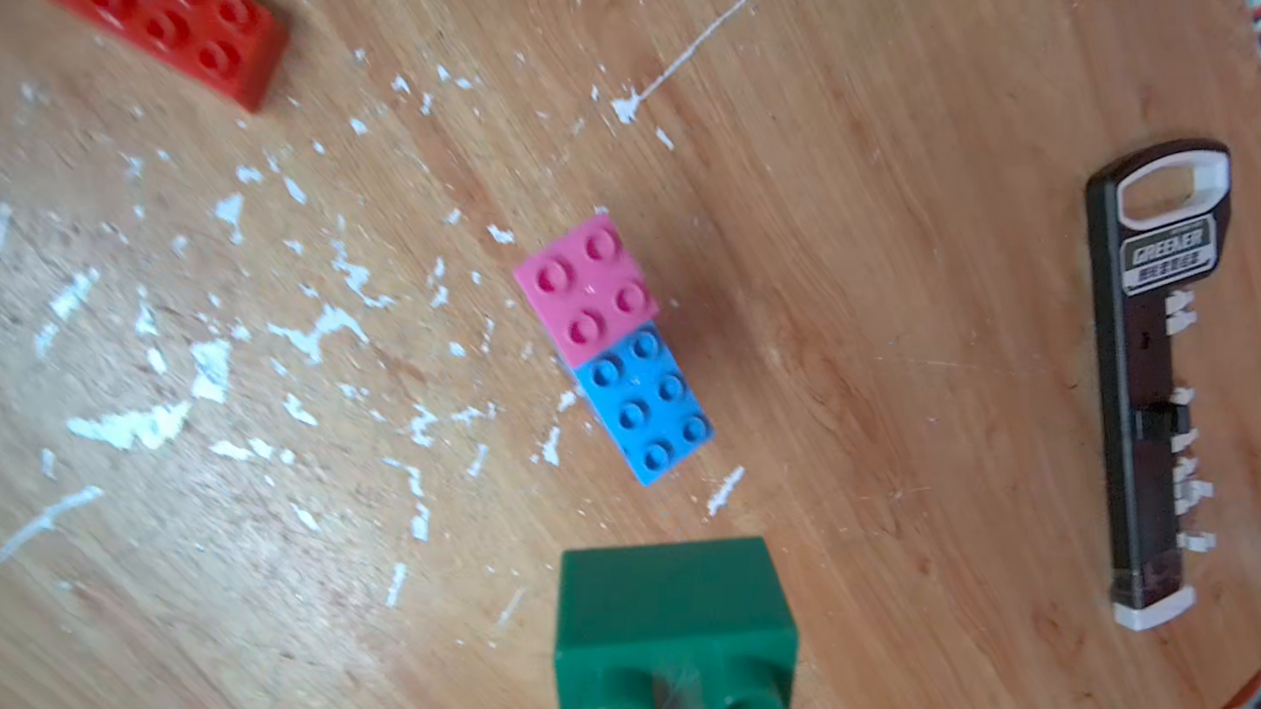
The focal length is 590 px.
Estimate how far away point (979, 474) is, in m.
0.340
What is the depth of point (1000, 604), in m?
0.360
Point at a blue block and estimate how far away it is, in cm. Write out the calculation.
Location: (633, 381)
Edges: (606, 429), (685, 381)
Size in pixels = √((685 − 606)² + (429 − 381)²) = 92 px
Actual size ≈ 3.1 cm
Distance = focal length × actual size ÷ size in pixels = 590 × 3.1 ÷ 92 = 19.9 cm
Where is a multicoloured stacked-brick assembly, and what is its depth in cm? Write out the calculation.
Location: (592, 300)
Edges: (557, 241), (688, 456)
Size in pixels = √((688 − 557)² + (456 − 241)²) = 252 px
Actual size ≈ 8.0 cm
Distance = focal length × actual size ÷ size in pixels = 590 × 8.0 ÷ 252 = 18.7 cm
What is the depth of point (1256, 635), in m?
0.433
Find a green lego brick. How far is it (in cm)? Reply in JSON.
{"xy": [673, 635], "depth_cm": 7.4}
